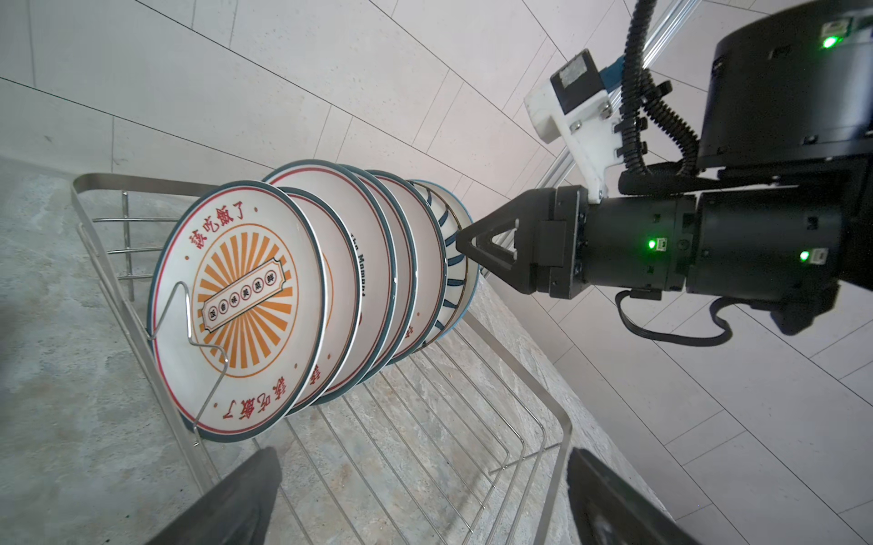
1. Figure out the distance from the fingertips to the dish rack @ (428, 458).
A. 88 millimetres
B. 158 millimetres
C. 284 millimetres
C. 284 millimetres
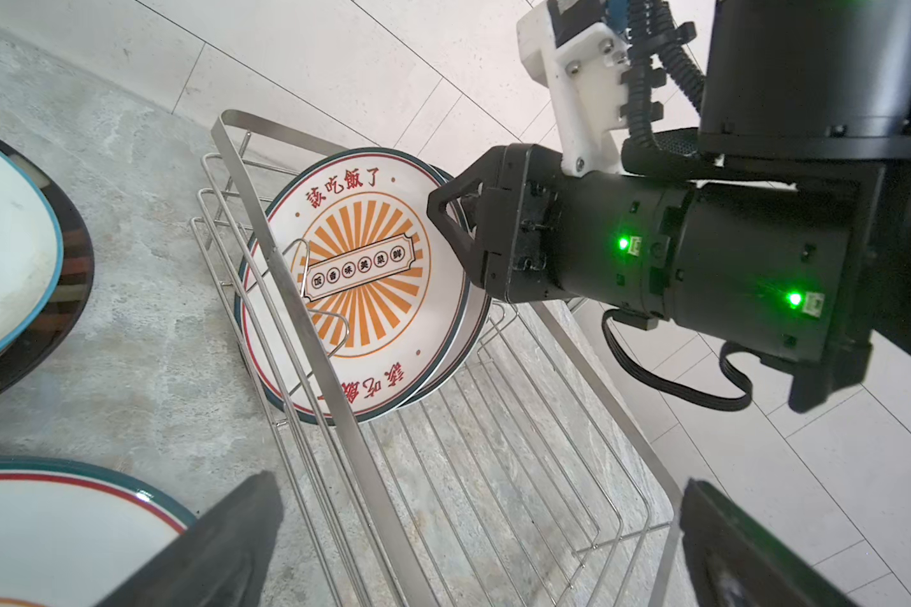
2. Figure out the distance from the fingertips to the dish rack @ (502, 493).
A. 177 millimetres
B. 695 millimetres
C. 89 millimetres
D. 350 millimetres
D. 350 millimetres
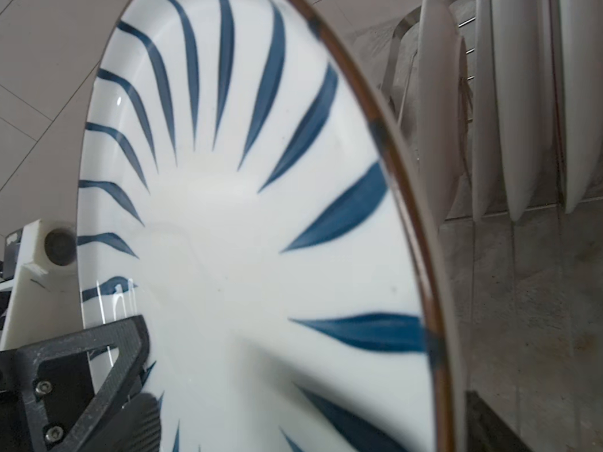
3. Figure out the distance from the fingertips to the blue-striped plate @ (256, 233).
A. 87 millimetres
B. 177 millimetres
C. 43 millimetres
C. 43 millimetres
